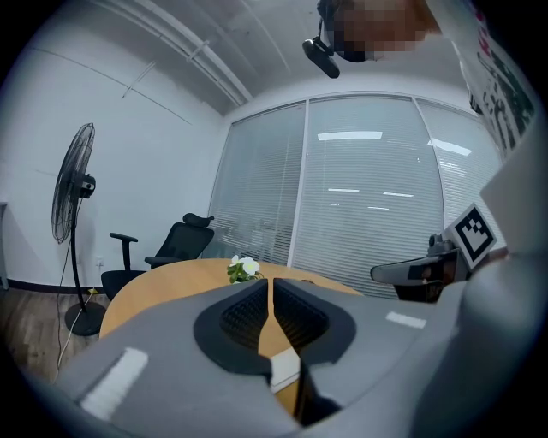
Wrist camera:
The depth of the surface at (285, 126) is one hundred eighteen centimetres.
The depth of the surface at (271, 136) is one hundred twenty-five centimetres.
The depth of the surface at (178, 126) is one hundred fifteen centimetres.
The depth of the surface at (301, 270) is eighty-eight centimetres.
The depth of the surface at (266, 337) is twenty-five centimetres.
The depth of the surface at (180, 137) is one hundred twenty centimetres.
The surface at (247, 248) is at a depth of one hundred eighteen centimetres.
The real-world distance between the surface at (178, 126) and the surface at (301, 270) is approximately two hundred one centimetres.
